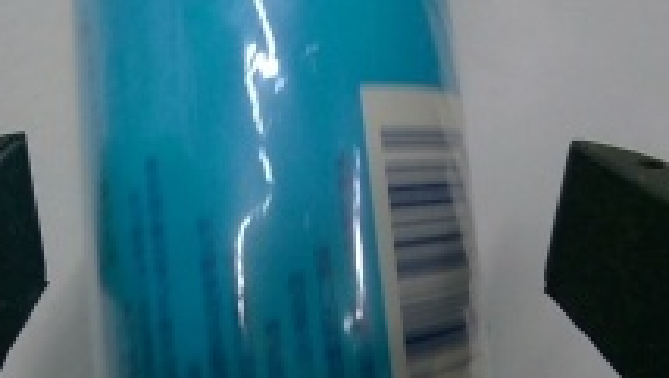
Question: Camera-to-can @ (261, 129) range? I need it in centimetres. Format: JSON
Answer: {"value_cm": 8.1}

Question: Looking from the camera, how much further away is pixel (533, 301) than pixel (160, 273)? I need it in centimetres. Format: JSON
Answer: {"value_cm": 6.4}

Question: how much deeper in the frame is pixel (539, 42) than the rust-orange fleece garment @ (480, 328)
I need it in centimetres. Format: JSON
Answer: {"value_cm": null}

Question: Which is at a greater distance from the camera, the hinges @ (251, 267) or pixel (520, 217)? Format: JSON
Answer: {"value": null}

